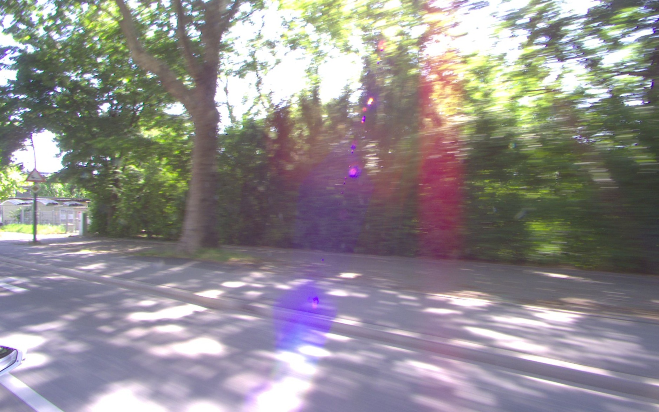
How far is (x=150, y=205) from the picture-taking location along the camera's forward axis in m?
18.4

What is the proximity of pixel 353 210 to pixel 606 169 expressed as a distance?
6.61 meters

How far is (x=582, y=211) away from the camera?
7922 mm

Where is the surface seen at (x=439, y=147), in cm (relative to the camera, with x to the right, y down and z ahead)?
(305, -155, 960)

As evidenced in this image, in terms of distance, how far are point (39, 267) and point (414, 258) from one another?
11.1 metres

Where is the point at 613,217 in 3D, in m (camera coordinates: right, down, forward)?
(6.38, 0.25, 7.69)

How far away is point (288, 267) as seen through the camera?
876cm

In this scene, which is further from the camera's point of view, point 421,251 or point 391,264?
point 421,251

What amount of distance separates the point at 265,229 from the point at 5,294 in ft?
27.8

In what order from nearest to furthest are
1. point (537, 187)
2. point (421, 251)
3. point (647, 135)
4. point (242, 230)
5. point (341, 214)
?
1. point (647, 135)
2. point (537, 187)
3. point (421, 251)
4. point (341, 214)
5. point (242, 230)

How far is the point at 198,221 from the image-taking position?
10.4 m

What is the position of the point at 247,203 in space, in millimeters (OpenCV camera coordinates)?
(-3392, -108, 14257)

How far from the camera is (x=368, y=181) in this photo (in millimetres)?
11038

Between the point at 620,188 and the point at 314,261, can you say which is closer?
the point at 620,188

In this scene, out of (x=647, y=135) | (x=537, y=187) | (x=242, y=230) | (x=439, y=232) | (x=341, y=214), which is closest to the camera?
(x=647, y=135)

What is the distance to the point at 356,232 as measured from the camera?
449 inches

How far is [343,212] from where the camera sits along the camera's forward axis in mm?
11853

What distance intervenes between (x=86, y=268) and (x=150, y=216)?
8.78 meters

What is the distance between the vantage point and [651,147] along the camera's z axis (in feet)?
23.4

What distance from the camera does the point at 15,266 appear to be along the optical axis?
1056cm

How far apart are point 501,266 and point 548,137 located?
324 cm

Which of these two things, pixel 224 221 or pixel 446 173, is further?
pixel 224 221

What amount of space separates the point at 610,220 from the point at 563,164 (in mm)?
1559
